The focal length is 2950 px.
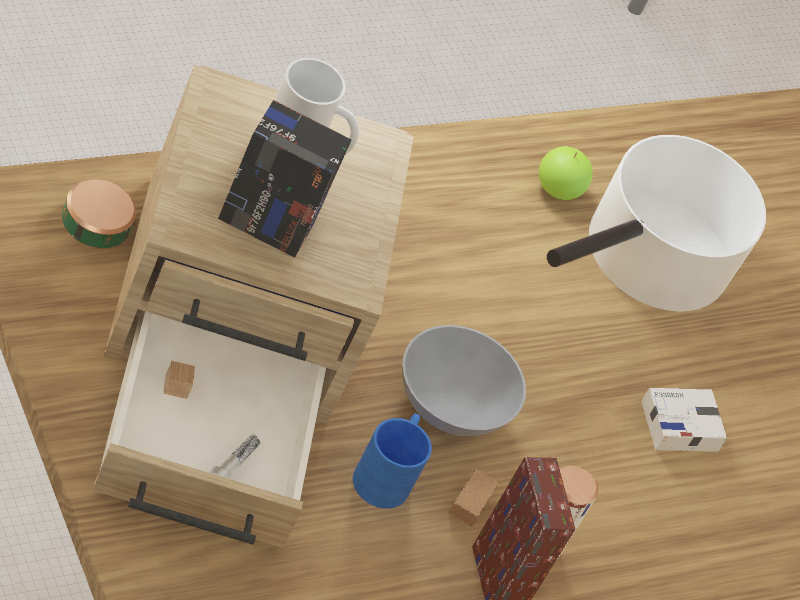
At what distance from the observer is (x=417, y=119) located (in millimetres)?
4869

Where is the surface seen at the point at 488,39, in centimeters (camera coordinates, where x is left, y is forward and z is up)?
(-15.1, 504.3, 44.5)

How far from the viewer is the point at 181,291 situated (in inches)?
129.85

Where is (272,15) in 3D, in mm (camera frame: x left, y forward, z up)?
(213, 4916, 474)

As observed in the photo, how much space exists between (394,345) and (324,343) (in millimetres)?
247

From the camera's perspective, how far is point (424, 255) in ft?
12.049

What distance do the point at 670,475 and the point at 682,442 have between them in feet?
0.147

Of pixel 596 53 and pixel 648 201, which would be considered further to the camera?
pixel 596 53

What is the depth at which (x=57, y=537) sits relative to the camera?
413.2cm

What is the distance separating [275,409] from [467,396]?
258 millimetres

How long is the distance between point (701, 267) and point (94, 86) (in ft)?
4.472

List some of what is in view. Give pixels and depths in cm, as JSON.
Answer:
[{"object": "bolt", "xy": [236, 457], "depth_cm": 333.4}, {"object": "can", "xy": [98, 213], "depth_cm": 350.3}]

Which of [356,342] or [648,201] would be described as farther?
[648,201]

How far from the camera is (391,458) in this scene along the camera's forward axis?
343.9cm

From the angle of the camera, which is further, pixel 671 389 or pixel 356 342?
pixel 671 389

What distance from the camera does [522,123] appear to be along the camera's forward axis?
12.710 feet

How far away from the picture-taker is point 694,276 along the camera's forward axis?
3.691 m

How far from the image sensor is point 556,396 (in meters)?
3.595
